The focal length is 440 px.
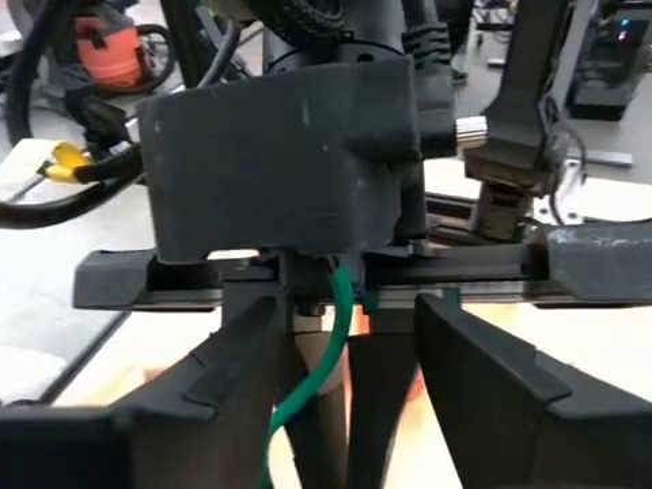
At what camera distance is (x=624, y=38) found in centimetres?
215.1

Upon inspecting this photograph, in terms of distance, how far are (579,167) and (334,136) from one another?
61.0 cm

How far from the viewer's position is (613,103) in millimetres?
2269

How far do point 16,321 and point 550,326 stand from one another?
6.057 ft

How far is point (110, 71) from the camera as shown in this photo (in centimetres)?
289.7

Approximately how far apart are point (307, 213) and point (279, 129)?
16mm

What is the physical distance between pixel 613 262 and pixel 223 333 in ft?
0.320

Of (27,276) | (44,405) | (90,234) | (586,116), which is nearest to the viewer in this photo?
(44,405)

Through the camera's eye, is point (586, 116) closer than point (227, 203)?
No

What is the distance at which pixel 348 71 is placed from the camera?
0.247ft

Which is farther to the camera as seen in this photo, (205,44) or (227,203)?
(205,44)

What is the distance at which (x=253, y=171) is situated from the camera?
0.084 meters

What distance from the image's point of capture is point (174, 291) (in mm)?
156

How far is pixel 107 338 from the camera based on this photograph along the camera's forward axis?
18.47 inches

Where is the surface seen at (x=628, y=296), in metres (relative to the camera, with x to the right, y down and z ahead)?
(0.076, 0.013, 0.114)

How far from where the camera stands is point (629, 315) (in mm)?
436

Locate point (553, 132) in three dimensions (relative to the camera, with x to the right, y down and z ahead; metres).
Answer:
(0.210, -0.104, 0.415)

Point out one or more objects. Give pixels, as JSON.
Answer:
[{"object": "green wire", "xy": [326, 355]}]
